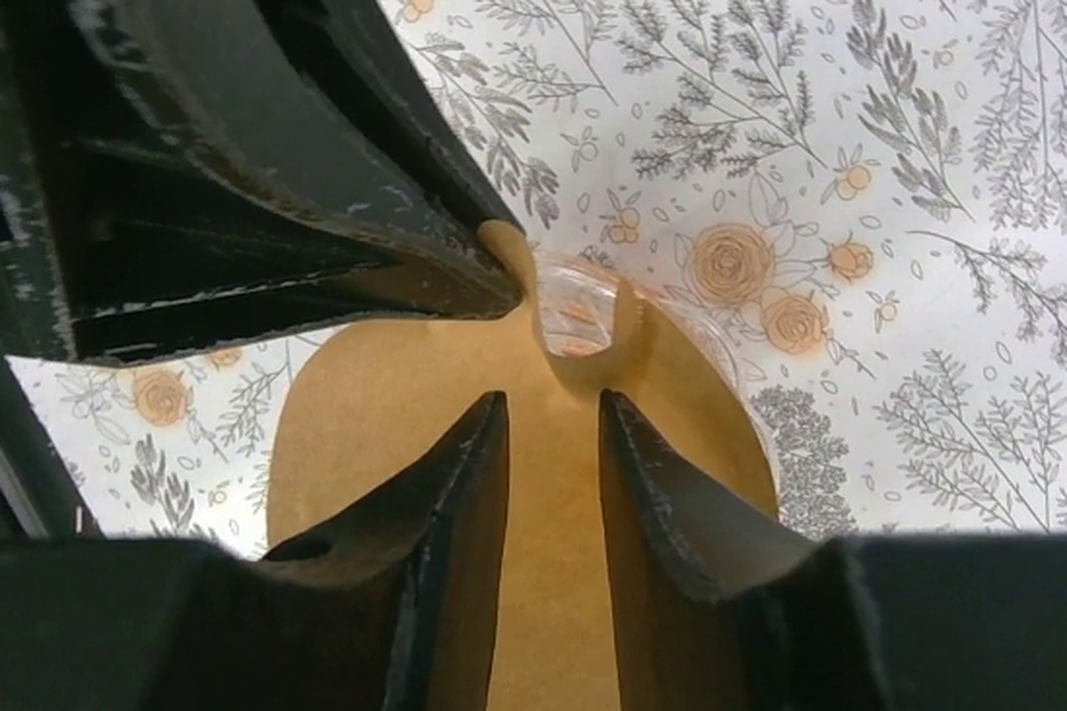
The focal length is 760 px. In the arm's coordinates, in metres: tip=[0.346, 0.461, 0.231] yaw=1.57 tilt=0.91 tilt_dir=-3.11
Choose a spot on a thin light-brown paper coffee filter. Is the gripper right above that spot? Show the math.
Thin light-brown paper coffee filter: pixel (387, 383)
Where the gripper would land: (578, 371)
Offset right in the image ~ -0.036 m
Offset up in the image ~ 0.006 m
Image right, in the arm's axes = (cos(yaw), sin(yaw)) = (cos(1.57), sin(1.57)) = (0.001, 1.000)
Image up, in the arm's axes = (-sin(yaw), cos(yaw)) = (-1.000, 0.001)
Move = offset right * image right + offset up * image up = -0.036 * (0.001, 1.000) + 0.006 * (-1.000, 0.001) = (-0.006, -0.036) m
Target = tip + move = (0.346, 0.461) + (-0.006, -0.036) = (0.340, 0.425) m
Length of the move = sqrt((-0.006)**2 + (-0.036)**2) = 0.036 m
Lined up (within 0.02 m)? 0.036 >= 0.02, so no
